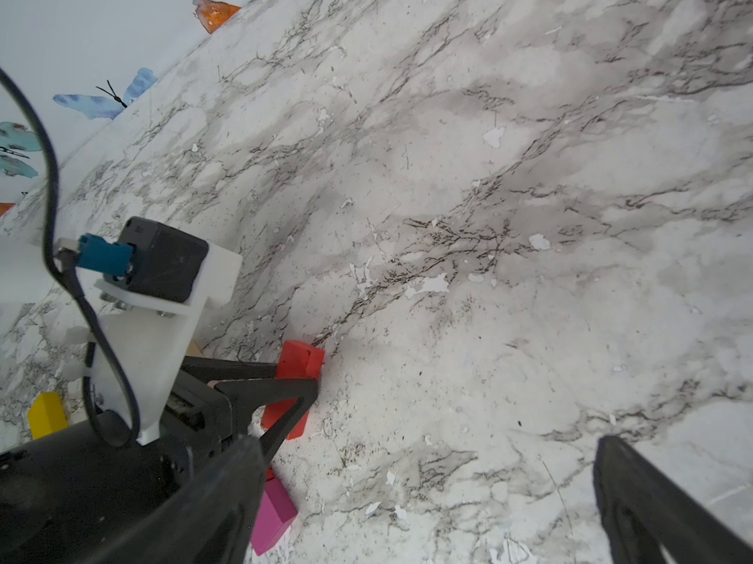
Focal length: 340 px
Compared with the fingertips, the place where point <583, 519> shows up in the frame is lower.
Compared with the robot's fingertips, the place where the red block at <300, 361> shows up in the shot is higher.
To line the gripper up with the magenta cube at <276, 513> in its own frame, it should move 0.098 m to the left and 0.156 m down.
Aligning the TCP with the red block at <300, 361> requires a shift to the left.
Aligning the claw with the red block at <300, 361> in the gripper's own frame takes 0.086 m to the left and 0.078 m down.
